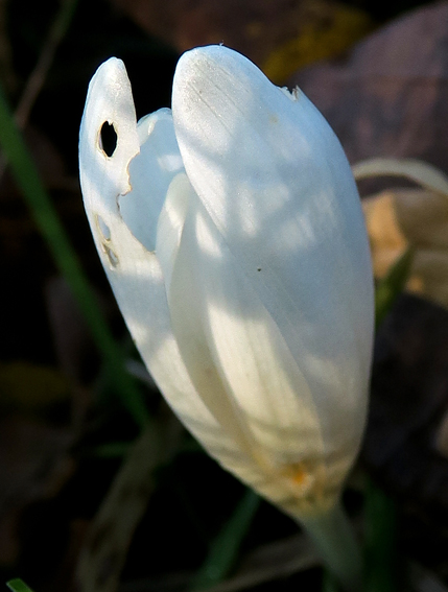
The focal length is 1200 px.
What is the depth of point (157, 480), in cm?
17.9
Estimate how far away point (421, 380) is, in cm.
17.2
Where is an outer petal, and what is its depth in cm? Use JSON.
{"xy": [285, 221], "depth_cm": 11.9}
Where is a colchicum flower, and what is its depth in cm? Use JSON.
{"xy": [238, 267], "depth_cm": 12.1}
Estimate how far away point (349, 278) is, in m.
0.125
